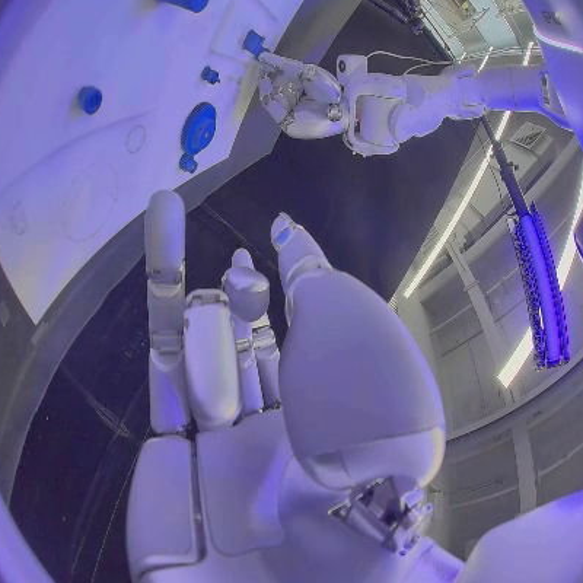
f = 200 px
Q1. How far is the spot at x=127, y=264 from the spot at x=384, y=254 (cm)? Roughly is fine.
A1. 127 centimetres

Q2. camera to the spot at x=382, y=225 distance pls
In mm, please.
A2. 1101 millimetres

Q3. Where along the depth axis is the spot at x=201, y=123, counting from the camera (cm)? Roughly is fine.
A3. 19 centimetres

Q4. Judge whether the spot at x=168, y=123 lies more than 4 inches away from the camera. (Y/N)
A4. Y

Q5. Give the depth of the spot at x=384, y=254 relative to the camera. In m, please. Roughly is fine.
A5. 1.17 metres

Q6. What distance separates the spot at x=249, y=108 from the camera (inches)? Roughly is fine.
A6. 13 inches

